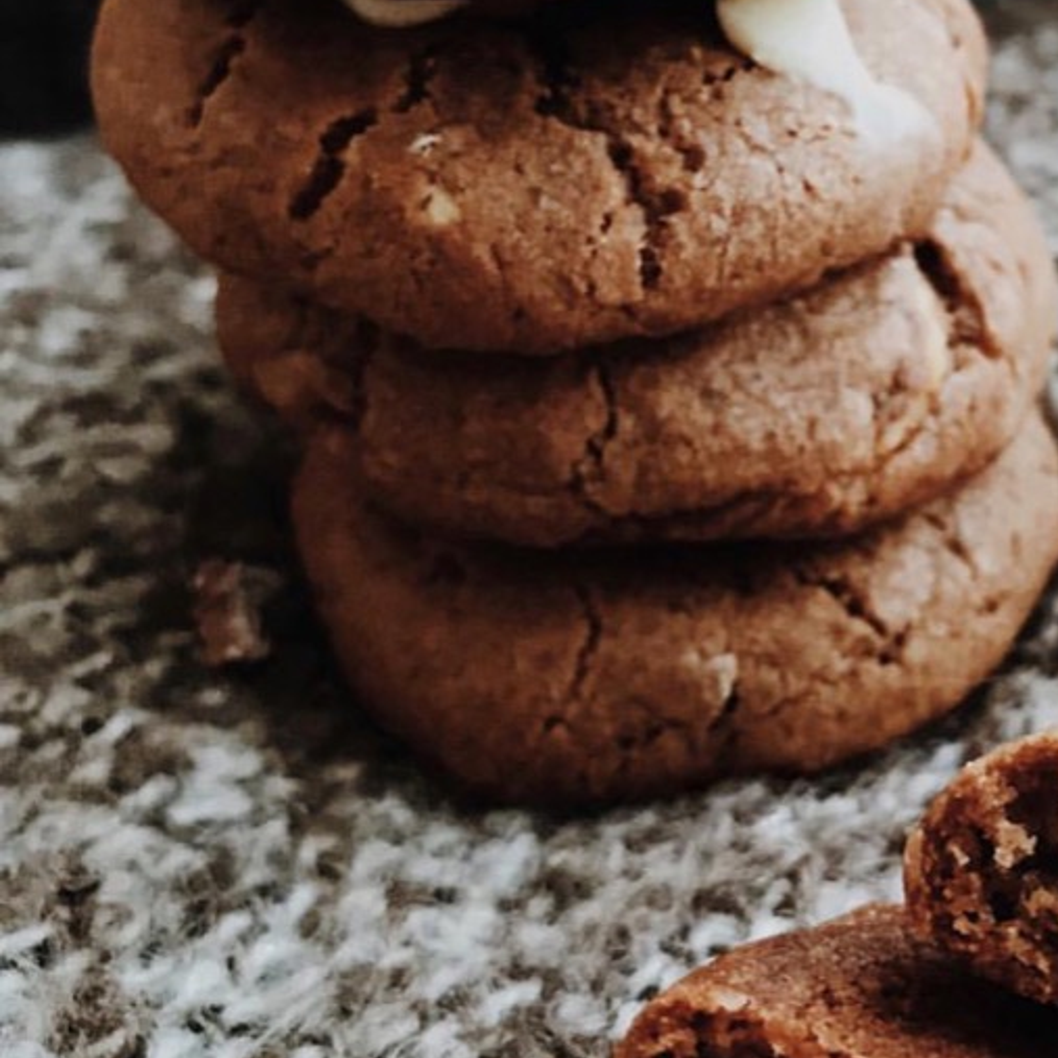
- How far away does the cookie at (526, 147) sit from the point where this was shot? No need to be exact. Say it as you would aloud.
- eleven inches
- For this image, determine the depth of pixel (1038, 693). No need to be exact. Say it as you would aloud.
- thirteen inches
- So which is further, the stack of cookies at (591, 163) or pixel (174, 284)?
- pixel (174, 284)
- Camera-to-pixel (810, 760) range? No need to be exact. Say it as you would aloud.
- twelve inches
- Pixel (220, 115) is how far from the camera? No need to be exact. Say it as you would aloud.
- eleven inches
